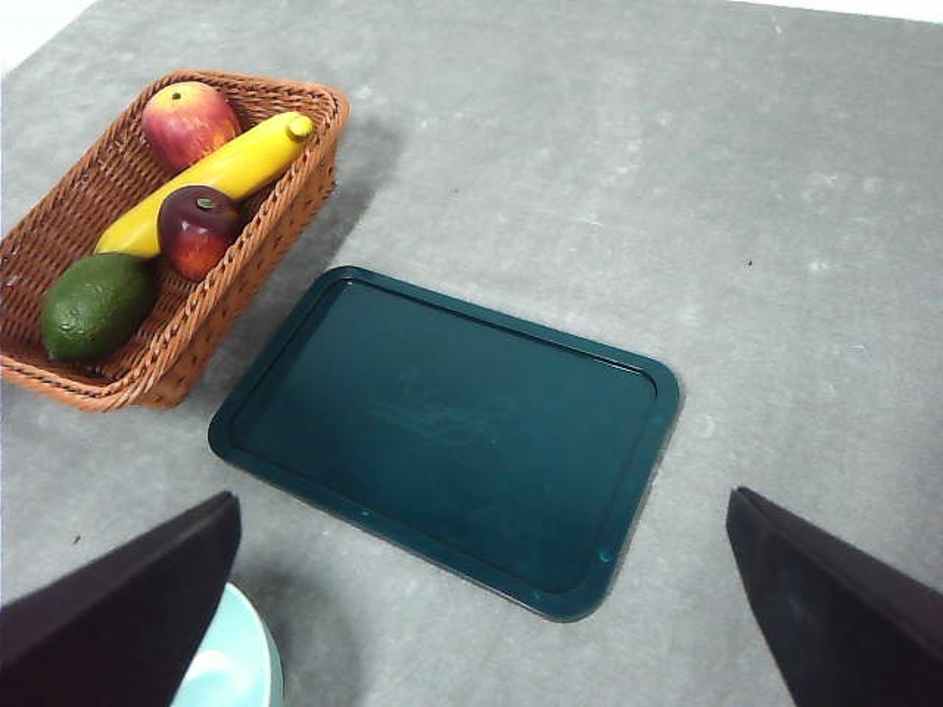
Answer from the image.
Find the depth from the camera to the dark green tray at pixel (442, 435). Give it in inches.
15.9
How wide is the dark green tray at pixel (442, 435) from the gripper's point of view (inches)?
6.4
